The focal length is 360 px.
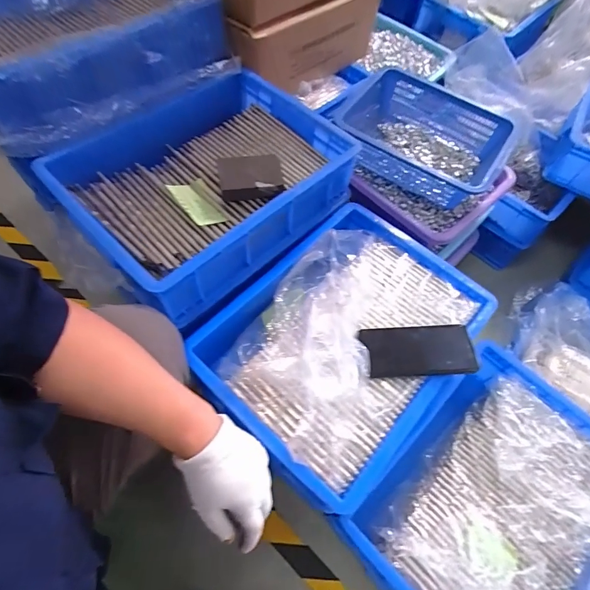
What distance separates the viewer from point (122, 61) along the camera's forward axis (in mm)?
554

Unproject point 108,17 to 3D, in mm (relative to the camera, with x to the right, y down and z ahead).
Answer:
(-324, -483, 634)

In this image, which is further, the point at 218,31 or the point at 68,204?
the point at 218,31

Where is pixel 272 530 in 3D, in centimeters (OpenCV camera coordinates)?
(-4.2, 44.0, 68.0)

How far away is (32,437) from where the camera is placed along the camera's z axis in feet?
0.786

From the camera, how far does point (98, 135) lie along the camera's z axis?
1.841 feet

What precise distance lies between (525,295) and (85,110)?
0.965 metres

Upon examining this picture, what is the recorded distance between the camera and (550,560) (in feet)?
1.677

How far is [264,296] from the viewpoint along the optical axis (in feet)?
1.914

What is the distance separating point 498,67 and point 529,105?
139mm

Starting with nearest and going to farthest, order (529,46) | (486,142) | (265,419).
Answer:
1. (265,419)
2. (486,142)
3. (529,46)

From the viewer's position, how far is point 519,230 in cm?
87.7

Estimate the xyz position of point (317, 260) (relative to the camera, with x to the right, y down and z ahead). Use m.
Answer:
(0.038, -0.059, 0.611)

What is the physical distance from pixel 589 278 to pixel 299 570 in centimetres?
87.0

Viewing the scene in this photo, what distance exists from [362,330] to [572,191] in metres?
0.707

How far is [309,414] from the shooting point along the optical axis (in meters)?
0.485

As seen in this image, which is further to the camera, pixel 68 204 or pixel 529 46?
pixel 529 46

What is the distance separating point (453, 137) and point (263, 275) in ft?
1.883

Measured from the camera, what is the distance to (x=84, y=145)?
0.551 m

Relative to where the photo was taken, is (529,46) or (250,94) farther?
(529,46)

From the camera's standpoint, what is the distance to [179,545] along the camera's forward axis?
650 mm

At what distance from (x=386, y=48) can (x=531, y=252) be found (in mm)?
738

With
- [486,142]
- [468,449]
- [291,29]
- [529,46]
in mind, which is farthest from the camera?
[529,46]
